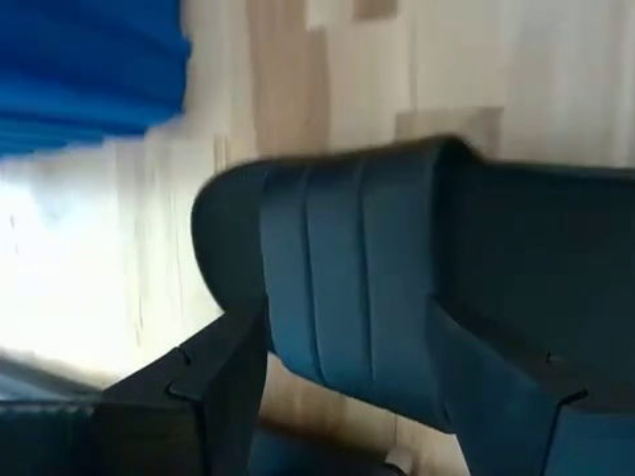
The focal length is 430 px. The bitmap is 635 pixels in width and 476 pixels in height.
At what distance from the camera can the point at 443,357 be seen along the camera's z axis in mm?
94

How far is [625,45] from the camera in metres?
0.148

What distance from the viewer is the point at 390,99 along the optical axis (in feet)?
0.603

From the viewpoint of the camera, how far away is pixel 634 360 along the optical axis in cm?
13.2

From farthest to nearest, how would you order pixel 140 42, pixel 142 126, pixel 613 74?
pixel 142 126 > pixel 140 42 > pixel 613 74

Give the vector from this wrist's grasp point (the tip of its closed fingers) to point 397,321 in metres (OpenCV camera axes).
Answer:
(0.016, 0.007, 0.030)

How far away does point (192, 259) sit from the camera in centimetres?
23.9

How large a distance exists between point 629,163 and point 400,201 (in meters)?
0.089

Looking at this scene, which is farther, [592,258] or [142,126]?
[142,126]

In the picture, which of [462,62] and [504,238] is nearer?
[504,238]

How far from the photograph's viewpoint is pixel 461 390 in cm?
8.6

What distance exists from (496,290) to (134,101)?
17.8 centimetres

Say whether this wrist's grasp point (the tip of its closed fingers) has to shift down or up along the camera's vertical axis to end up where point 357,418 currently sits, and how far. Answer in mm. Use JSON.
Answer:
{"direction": "down", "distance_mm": 68}

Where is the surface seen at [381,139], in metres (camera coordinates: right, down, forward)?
(0.028, -0.043, 0.187)

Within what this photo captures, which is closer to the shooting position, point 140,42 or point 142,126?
point 140,42

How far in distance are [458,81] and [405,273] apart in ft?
0.288

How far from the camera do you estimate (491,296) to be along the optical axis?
14.3cm

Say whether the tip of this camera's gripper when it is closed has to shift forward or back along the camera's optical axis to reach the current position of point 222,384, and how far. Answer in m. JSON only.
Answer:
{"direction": "back", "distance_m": 0.045}

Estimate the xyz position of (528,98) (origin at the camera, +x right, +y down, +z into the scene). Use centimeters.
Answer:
(8.0, -5.3, 16.2)

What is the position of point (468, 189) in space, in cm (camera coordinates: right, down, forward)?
(5.0, -1.6, 14.1)

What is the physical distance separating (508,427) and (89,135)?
246 millimetres

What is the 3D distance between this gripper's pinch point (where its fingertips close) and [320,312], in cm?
4.6

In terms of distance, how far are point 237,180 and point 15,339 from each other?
264mm

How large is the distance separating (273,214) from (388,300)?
5.2cm

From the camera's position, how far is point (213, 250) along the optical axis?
0.202m

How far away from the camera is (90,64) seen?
178 millimetres

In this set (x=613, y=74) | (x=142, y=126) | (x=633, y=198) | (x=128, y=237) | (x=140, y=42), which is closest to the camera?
(x=633, y=198)
